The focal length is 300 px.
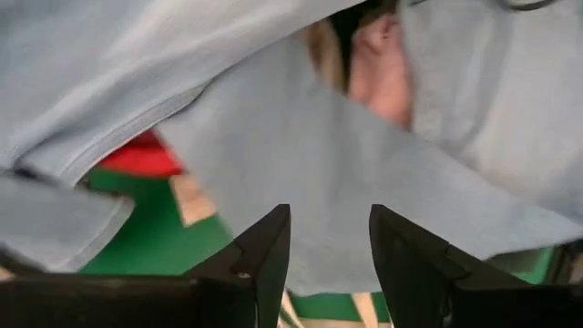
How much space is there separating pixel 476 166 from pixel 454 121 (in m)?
0.048

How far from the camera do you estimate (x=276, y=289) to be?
80 mm

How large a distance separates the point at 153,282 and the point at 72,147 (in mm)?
221

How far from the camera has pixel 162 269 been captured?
1.233 ft

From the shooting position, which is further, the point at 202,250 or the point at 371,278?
the point at 202,250

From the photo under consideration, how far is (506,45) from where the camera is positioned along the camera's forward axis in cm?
29.5

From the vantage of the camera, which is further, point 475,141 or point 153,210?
point 153,210

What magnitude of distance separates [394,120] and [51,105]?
0.288 meters

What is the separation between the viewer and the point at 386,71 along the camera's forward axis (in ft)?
1.045

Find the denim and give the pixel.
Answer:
(272, 137)

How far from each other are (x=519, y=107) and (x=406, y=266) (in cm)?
29.4

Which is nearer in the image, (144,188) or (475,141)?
(475,141)

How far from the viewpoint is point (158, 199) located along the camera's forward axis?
15.52 inches

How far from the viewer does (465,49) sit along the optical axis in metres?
0.303

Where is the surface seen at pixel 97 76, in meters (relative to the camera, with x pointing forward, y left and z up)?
(0.194, 0.130, 0.060)

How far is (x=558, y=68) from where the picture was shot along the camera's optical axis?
281 mm

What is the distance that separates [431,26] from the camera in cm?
31.5

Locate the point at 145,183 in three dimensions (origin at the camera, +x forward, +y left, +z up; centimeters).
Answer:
(39.8, 20.2, -2.3)
